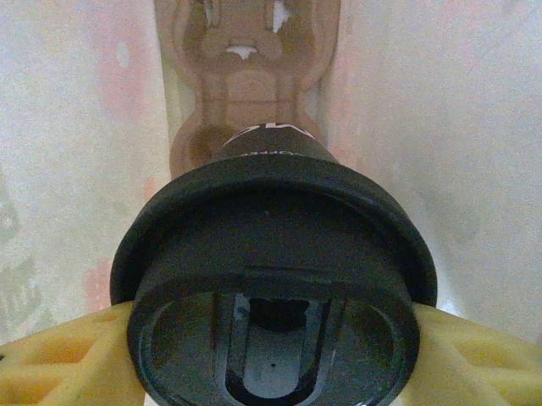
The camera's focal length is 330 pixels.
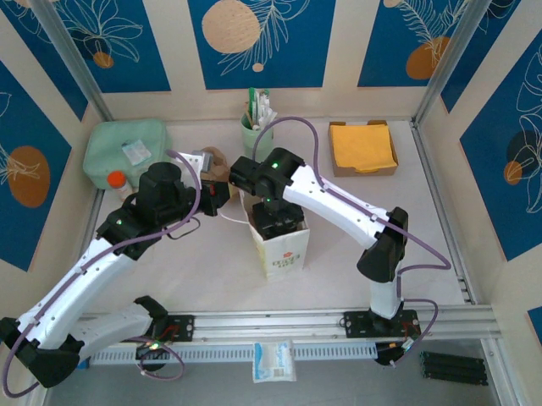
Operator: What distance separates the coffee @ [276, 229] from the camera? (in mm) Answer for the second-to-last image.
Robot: Close to 69 millimeters.
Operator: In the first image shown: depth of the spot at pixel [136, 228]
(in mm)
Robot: I'd say 78 millimeters.
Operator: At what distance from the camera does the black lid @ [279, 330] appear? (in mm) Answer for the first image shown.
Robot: The depth is 75 millimeters.
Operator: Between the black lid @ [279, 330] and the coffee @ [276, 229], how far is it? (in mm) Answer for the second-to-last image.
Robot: Best guess: 25 millimeters.
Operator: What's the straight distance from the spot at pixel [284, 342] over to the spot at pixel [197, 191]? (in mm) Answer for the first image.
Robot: Just about 40 millimeters.
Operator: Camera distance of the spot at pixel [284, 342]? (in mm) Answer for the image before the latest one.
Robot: It's roughly 76 millimeters from the lens.
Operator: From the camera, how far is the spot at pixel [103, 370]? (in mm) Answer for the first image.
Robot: Around 67 millimeters.
